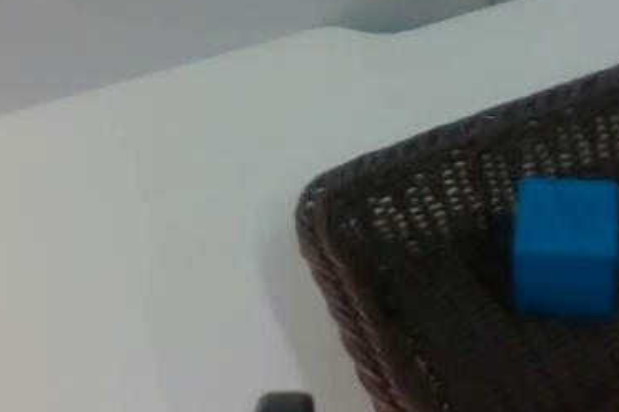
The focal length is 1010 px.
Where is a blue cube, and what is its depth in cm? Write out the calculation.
Location: (565, 246)
Edges: (563, 314), (568, 180)
Size in pixels = sqrt((568 - 563)**2 + (314 - 180)**2) = 134 px
True size ~ 6.9 cm
Depth = focal length * true size / size in pixels = 1010 * 6.9 / 134 = 52.0 cm
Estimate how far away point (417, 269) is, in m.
0.556
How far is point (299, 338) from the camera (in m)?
0.554
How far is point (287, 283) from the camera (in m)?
0.578
